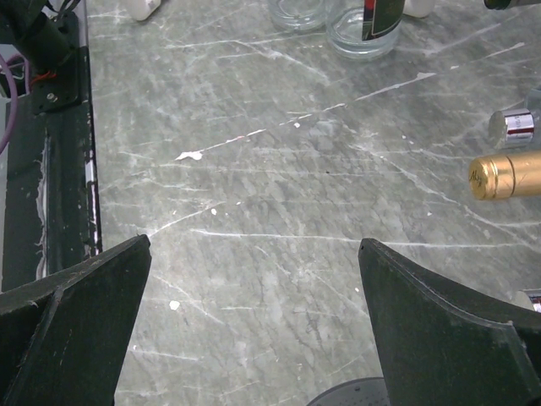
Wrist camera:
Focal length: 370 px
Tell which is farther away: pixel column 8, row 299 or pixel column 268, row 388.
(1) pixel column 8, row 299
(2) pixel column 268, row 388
2

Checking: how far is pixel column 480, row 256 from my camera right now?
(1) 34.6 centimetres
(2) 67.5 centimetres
1

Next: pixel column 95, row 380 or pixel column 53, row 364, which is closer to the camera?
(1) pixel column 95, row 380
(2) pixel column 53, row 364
2

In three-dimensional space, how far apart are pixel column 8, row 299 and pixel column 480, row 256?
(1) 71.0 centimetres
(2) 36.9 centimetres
2

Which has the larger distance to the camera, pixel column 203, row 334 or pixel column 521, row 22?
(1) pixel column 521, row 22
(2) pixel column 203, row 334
1

